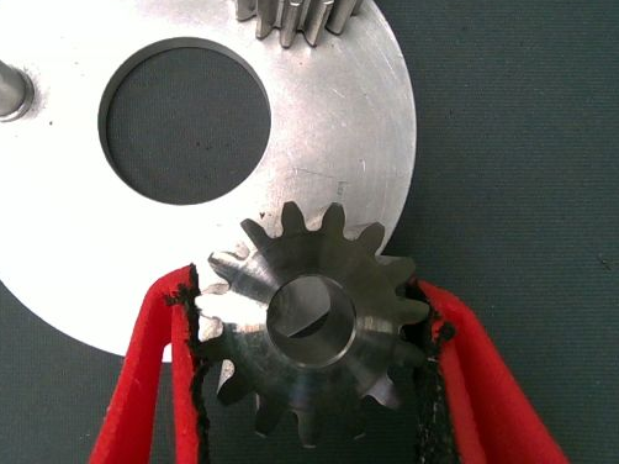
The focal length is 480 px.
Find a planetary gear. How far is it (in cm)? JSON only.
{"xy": [303, 319], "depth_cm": 10.9}
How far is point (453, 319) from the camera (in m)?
0.081
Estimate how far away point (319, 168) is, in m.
0.134
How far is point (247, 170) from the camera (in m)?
0.140
